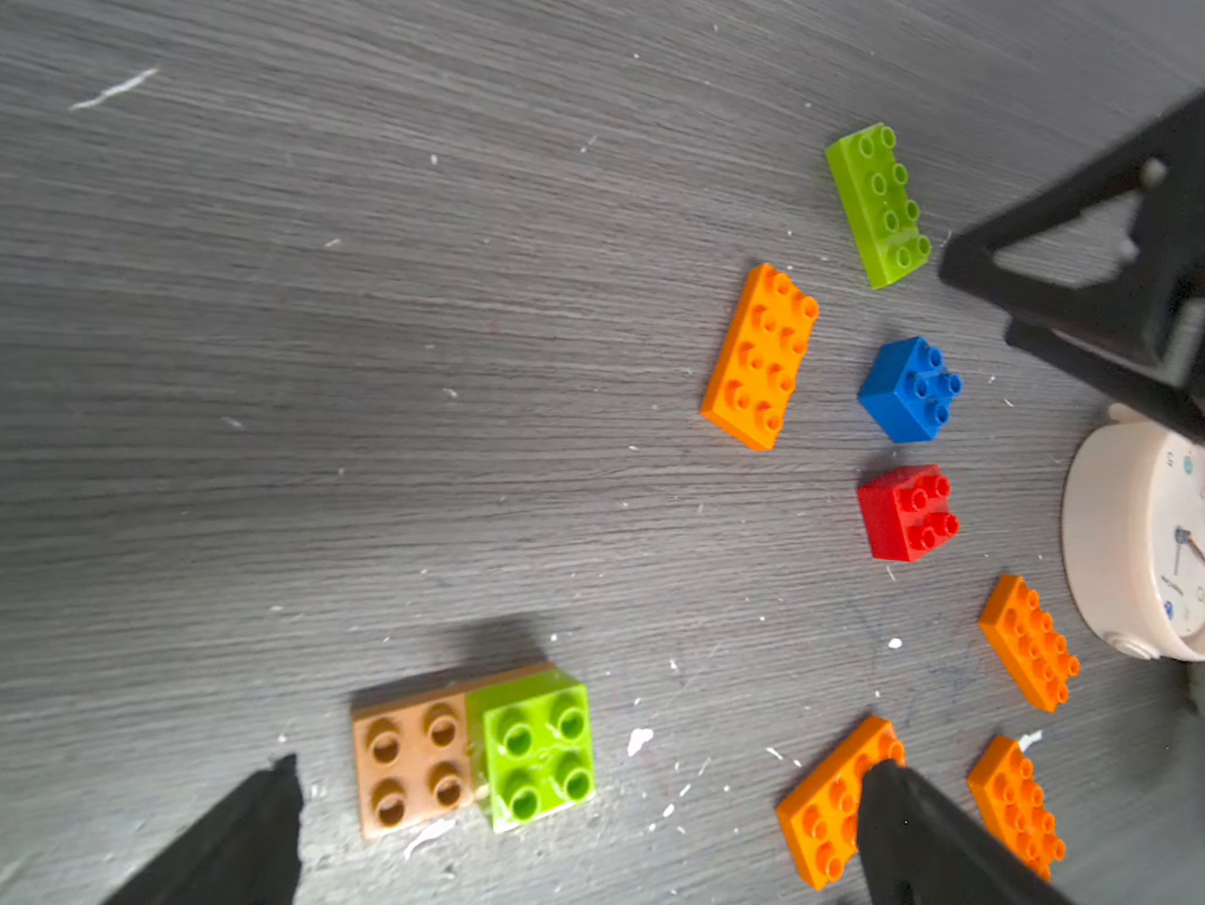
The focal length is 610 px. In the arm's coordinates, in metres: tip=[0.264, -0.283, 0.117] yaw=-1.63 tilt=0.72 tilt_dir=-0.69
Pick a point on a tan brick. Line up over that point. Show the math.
Tan brick: pixel (412, 759)
Where the gripper would land: (417, 670)
Error right in the image ≈ -0.004 m
Error up in the image ≈ -0.021 m
Image right, in the arm's axes = (cos(yaw), sin(yaw)) = (cos(-1.63), sin(-1.63)) = (-0.059, -0.998)
Image up, in the arm's axes = (-sin(yaw), cos(yaw)) = (0.998, -0.059)
Move = error right · image right + error up · image up = -0.004 · (-0.059, -0.998) + (-0.021) · (0.998, -0.059) = (-0.021, 0.005) m
New position = tip + move = (0.264, -0.283) + (-0.021, 0.005) = (0.243, -0.278) m
Length of the move = √((-0.021)² + 0.005²) = 0.022 m
Already lined up (within 0.02 m)? 0.022 ≥ 0.02, so no
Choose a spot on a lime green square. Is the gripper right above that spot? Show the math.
Lime green square: pixel (537, 749)
Where the gripper would land: (417, 670)
Error right in the image ≈ 0.027 m
Error up in the image ≈ -0.017 m
Image right, in the arm's axes = (cos(yaw), sin(yaw)) = (cos(-1.63), sin(-1.63)) = (-0.059, -0.998)
Image up, in the arm's axes = (-sin(yaw), cos(yaw)) = (0.998, -0.059)
Move = error right · image right + error up · image up = 0.027 · (-0.059, -0.998) + (-0.017) · (0.998, -0.059) = (-0.019, -0.026) m
New position = tip + move = (0.264, -0.283) + (-0.019, -0.026) = (0.245, -0.309) m
Length of the move = √((-0.019)² + (-0.026)²) = 0.032 m
Lined up (within 0.02 m)? 0.032 ≥ 0.02, so no
